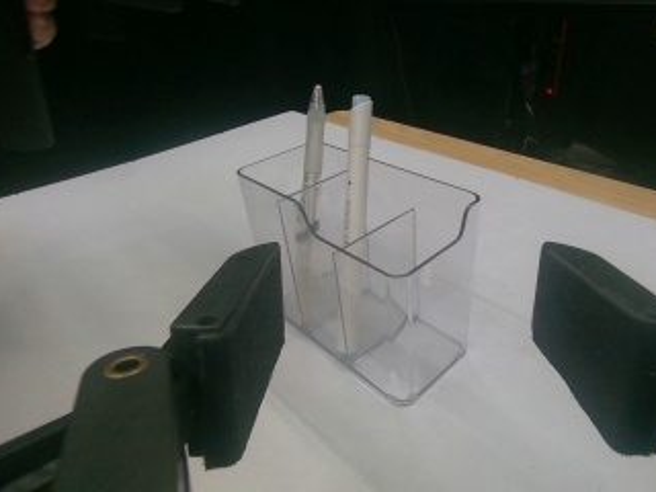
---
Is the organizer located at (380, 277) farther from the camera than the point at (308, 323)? No
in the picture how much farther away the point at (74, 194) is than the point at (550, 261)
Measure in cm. Around 42.2 centimetres
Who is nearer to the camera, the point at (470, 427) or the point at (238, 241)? The point at (470, 427)
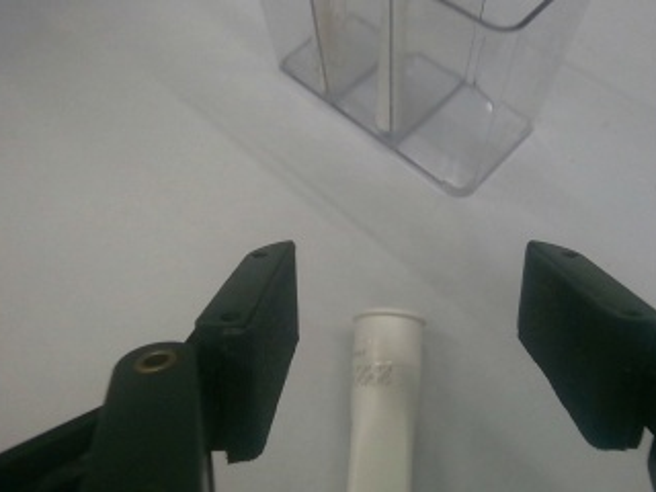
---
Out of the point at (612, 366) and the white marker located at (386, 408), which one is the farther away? The white marker located at (386, 408)
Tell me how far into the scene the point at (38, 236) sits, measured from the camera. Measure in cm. Around 20.9 centimetres
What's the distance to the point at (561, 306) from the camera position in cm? Around 8.2 centimetres
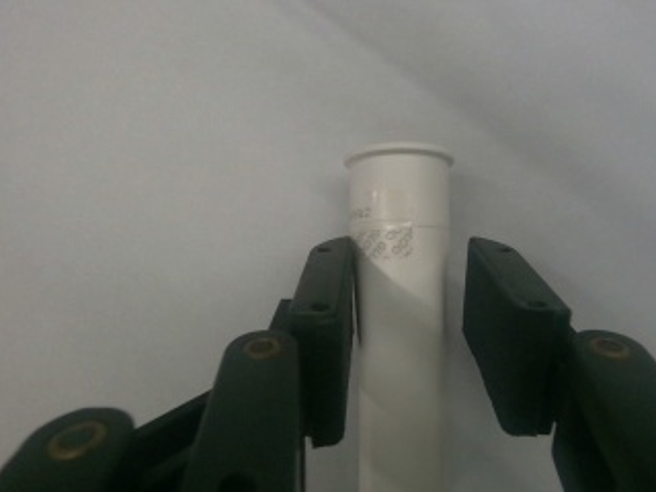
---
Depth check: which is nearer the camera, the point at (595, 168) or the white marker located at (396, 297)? The white marker located at (396, 297)
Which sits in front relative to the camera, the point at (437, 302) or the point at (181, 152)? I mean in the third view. The point at (437, 302)
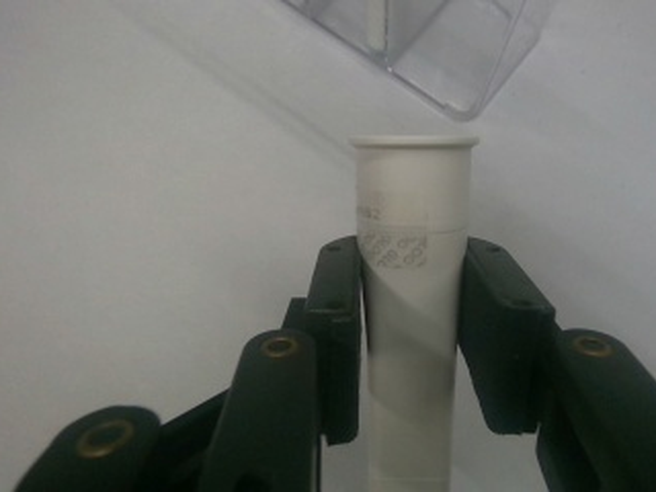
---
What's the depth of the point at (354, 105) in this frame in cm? Around 18.6 centimetres
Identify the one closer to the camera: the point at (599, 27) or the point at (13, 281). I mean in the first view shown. The point at (13, 281)
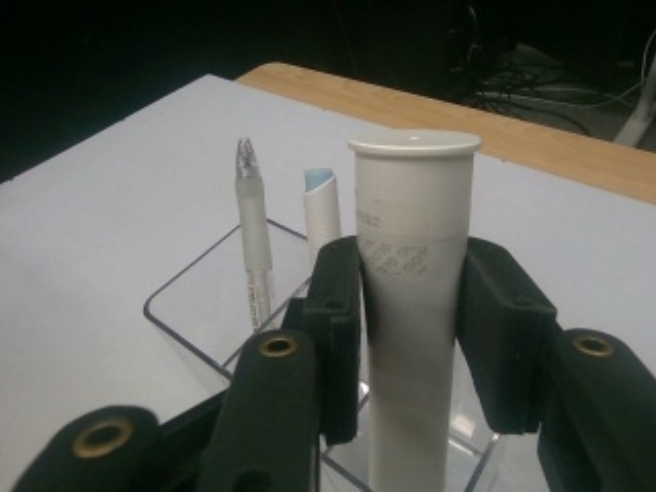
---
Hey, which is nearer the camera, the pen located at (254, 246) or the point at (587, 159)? The pen located at (254, 246)
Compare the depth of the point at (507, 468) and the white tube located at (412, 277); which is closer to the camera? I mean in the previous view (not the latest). The white tube located at (412, 277)
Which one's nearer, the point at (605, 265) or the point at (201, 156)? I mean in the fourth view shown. The point at (605, 265)
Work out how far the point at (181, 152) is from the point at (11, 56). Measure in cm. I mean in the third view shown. Around 6.0 centimetres
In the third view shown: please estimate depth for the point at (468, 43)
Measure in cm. Around 12.5 centimetres
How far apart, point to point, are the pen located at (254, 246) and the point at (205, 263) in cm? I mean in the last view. Around 2.1 centimetres
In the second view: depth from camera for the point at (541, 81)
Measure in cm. Around 16.4 centimetres
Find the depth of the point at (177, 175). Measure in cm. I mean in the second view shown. Around 21.6 centimetres
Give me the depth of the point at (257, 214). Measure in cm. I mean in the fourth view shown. Around 17.9 centimetres
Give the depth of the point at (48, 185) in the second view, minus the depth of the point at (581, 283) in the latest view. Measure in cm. -4.2 centimetres
